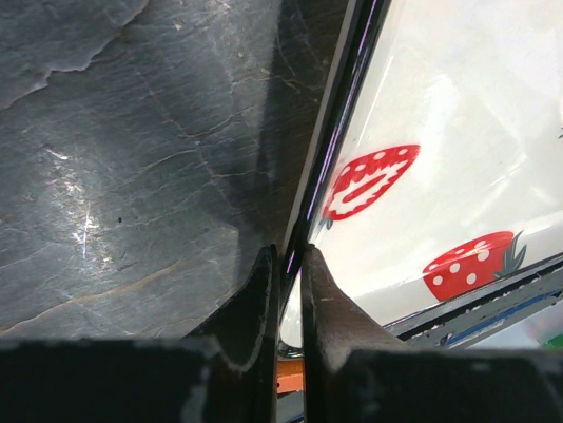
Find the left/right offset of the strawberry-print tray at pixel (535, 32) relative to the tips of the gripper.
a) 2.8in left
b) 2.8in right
b
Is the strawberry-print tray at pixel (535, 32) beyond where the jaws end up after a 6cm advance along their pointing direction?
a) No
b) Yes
a
